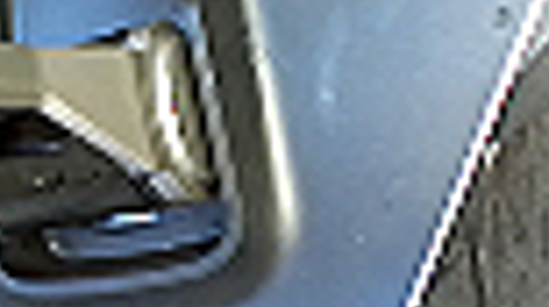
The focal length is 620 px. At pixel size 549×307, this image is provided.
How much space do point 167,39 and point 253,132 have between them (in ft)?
0.304

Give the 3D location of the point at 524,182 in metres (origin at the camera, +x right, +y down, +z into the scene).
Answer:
(0.251, 0.029, 0.709)

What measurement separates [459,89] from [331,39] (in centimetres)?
8.7

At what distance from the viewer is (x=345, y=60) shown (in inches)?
17.17

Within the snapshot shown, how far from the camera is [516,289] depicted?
720 millimetres

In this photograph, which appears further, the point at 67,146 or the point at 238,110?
the point at 238,110

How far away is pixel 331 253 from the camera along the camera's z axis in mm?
432

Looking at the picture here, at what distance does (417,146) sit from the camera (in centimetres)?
42.3

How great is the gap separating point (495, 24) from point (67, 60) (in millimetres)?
263

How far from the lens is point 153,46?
387mm

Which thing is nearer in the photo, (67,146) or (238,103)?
(67,146)

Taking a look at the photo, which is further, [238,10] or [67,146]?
[238,10]

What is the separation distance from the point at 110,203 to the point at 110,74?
0.359 feet

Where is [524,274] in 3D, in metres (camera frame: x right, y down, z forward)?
(0.254, 0.126, 0.717)

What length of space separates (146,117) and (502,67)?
0.219 m

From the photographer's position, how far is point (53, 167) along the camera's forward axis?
1.002 ft

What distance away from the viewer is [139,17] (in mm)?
502

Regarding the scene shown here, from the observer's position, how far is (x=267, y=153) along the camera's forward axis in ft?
1.458

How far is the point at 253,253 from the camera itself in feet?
1.454

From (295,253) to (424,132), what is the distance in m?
0.115

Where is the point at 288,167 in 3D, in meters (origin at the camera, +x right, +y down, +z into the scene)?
(0.008, 0.010, 0.441)
